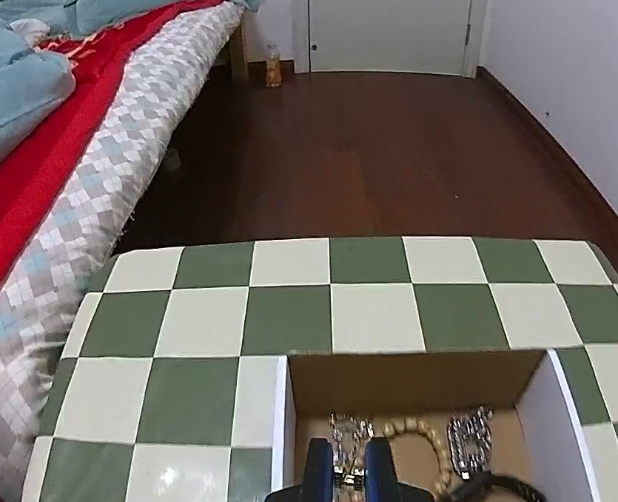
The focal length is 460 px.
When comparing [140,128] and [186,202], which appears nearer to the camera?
[140,128]

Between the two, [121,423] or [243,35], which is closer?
[121,423]

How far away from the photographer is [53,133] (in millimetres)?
609

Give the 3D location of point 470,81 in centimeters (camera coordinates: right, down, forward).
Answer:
(77.9, -88.2, 207.5)

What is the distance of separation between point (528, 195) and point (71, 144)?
123.3 cm

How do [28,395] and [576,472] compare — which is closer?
[576,472]

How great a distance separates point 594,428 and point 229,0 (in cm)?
171.5

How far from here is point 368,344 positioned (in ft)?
1.13

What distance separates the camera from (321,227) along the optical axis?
115.8 cm

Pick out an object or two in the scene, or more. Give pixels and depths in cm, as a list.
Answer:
- green-and-cream checked counter [208, 318]: 37.2 cm

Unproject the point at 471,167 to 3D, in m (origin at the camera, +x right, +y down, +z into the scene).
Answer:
(0.518, -0.285, 1.400)

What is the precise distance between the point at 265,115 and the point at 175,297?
144.1cm

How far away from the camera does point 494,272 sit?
15.84 inches

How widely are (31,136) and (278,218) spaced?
693mm

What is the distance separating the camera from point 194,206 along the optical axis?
1.25 m

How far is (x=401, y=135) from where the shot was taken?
5.109ft

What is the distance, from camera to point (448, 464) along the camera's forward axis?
258mm

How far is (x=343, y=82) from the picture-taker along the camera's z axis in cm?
198.6
